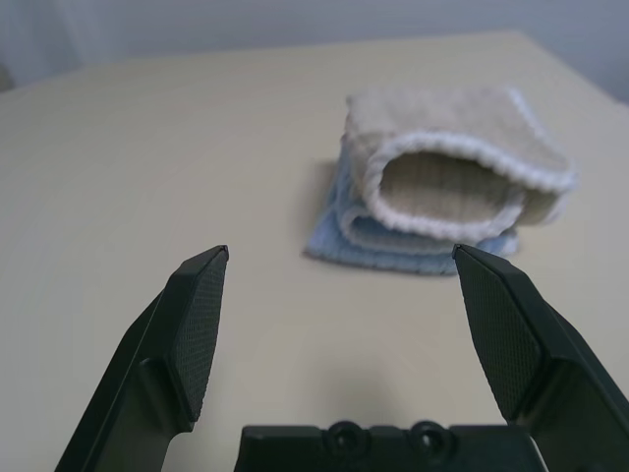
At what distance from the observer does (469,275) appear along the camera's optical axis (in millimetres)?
116

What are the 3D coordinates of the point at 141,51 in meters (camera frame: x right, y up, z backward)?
(-0.388, 0.428, -0.891)

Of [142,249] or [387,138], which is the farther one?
[142,249]

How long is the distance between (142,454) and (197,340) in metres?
0.03

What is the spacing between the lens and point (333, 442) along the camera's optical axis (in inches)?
2.37

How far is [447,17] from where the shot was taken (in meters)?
0.78

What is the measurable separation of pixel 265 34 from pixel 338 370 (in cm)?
83.0

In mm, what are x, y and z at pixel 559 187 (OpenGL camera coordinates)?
(129, 25, -196)

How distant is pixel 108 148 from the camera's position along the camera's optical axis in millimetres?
465

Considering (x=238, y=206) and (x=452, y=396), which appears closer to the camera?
(x=452, y=396)

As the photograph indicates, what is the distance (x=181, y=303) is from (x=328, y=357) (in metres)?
0.13

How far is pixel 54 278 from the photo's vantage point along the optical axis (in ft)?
0.89

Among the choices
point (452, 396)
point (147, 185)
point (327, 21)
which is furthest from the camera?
point (327, 21)

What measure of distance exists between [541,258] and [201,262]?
232 millimetres

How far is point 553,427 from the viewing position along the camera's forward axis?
0.08 metres

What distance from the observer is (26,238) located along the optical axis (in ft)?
1.03

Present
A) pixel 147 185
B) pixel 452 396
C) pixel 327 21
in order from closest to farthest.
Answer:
1. pixel 452 396
2. pixel 147 185
3. pixel 327 21

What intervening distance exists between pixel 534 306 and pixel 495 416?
11.4 cm

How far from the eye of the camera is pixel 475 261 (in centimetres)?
11.2

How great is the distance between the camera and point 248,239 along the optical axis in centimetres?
29.7

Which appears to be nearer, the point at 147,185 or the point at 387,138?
the point at 387,138

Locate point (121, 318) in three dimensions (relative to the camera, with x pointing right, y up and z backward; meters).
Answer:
(-0.115, -0.050, -0.237)
